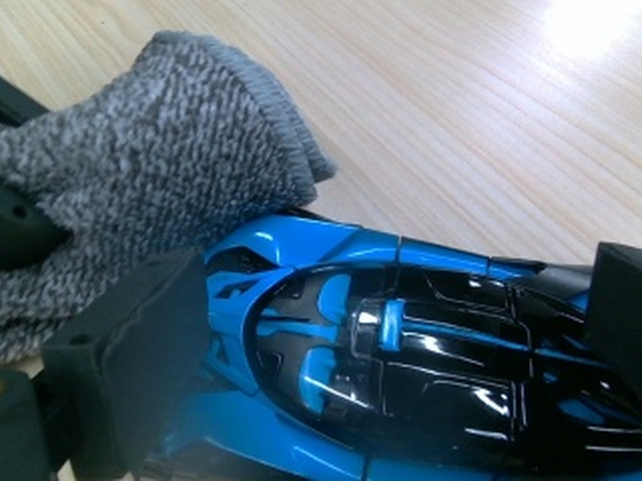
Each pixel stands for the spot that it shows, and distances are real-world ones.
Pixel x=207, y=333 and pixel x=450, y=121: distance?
13.8cm
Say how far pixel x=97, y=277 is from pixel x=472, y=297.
8.8cm
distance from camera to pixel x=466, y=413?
8.4cm
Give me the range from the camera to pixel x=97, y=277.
10.8cm
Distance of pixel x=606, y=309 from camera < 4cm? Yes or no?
No
